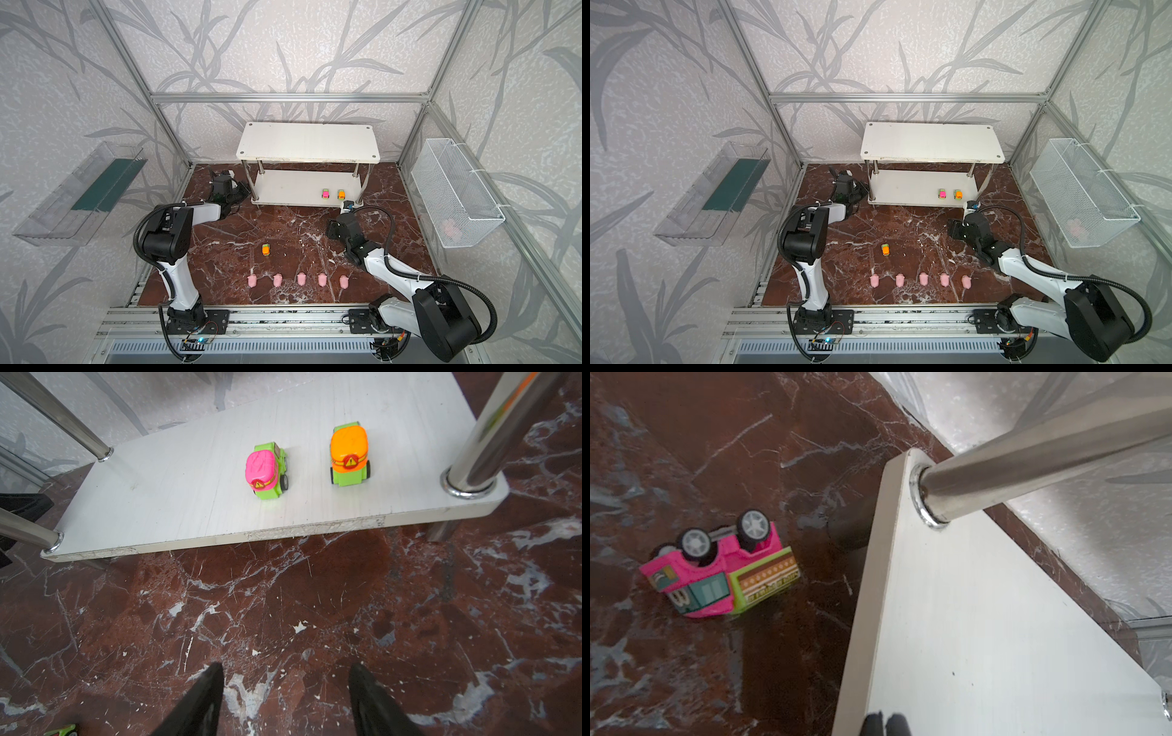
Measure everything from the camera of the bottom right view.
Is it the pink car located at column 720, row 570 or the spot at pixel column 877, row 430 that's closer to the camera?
pink car located at column 720, row 570

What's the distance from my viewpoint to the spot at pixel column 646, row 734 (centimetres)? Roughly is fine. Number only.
13

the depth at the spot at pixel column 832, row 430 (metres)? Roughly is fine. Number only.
0.23

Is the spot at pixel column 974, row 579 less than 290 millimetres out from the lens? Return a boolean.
True

